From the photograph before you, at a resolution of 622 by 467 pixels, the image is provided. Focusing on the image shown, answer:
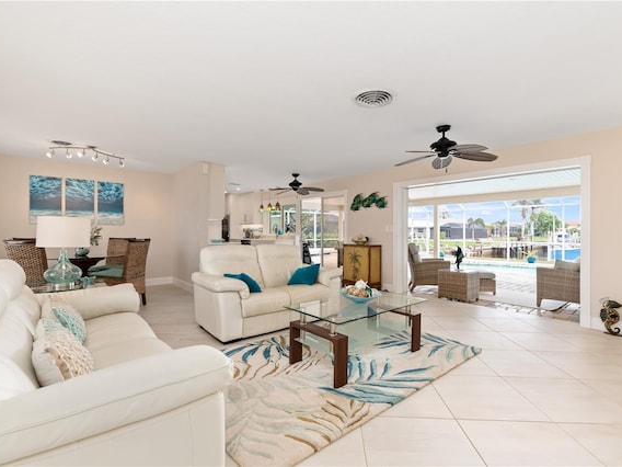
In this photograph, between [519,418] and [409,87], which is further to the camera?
[409,87]

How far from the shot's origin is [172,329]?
12.2 feet

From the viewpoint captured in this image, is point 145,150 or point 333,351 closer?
point 333,351

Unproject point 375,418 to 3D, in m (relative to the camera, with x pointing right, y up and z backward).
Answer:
(0.40, -1.15, -1.97)

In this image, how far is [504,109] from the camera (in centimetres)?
309

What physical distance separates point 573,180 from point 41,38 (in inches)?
378

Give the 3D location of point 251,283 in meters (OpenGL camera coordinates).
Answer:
(-0.65, -0.55, -3.51)

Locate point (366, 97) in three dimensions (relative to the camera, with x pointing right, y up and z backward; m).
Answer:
(0.50, 1.22, -2.81)

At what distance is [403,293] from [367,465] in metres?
4.56

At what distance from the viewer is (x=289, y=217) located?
9.90 meters

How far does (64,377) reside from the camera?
124 cm

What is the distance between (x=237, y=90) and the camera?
275 centimetres

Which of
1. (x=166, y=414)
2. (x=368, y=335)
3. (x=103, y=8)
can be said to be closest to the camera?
(x=166, y=414)

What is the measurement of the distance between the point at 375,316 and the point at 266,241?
595 cm

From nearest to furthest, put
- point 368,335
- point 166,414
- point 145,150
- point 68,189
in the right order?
point 166,414, point 368,335, point 145,150, point 68,189

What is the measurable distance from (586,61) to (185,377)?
3.19 meters

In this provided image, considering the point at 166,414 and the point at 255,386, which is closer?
the point at 166,414

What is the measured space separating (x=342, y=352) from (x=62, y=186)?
6.01 metres

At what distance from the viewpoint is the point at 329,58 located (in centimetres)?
222

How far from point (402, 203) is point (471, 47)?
4.02m

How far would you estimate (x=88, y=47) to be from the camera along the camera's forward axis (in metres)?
2.15

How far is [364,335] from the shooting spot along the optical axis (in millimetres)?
2806

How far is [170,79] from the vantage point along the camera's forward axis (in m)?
2.56
